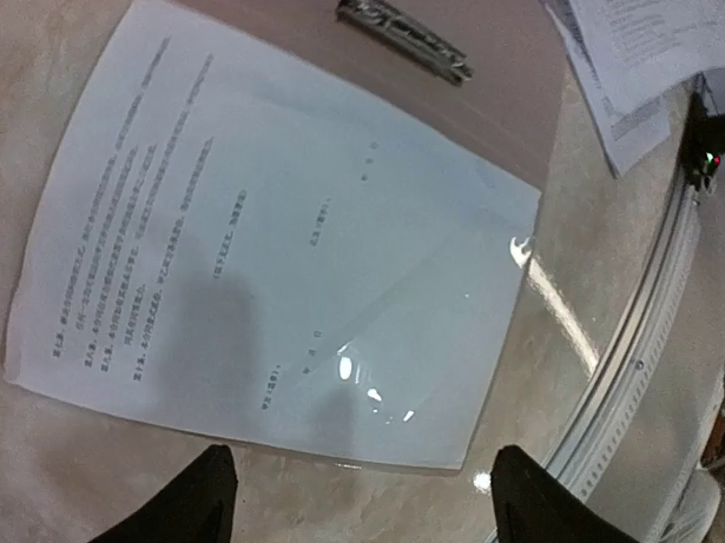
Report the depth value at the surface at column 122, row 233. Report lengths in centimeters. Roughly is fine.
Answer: ~17 cm
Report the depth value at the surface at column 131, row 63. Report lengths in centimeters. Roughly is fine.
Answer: ~17 cm
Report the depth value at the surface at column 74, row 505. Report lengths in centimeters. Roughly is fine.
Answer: ~16 cm
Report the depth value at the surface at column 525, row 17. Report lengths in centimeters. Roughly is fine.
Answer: ~29 cm
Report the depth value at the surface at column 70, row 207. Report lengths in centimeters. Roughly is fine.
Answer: ~16 cm
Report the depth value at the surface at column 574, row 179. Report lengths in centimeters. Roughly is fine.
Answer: ~31 cm
